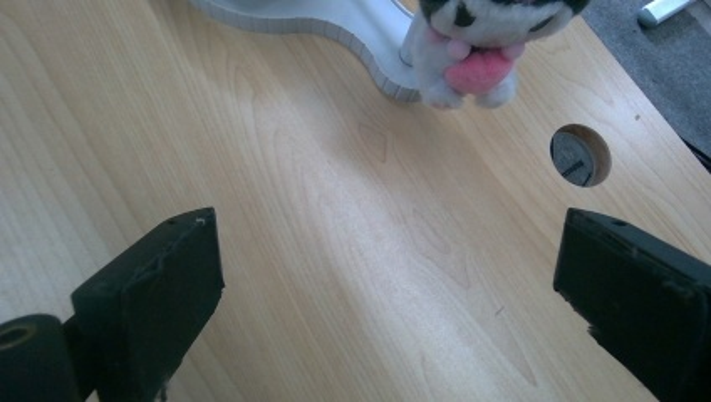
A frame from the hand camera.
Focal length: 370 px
Input: What distance separates the spot at (369, 223) from the camera (cm)?
Output: 24cm.
Input: Estimate depth: the tabletop at (319, 252). (in cm)
Output: 23cm.
Input: At what distance from the camera does the spot at (121, 376) appear (cm)?
Output: 6cm.
Input: camera to the spot at (569, 104) distance pls
(in cm)
Output: 28cm.
Input: is the spot at (649, 72) behind the spot at (34, 158) depth-wise
Output: Yes.
Input: Range to the spot at (331, 129) (cm)?
Output: 25cm.
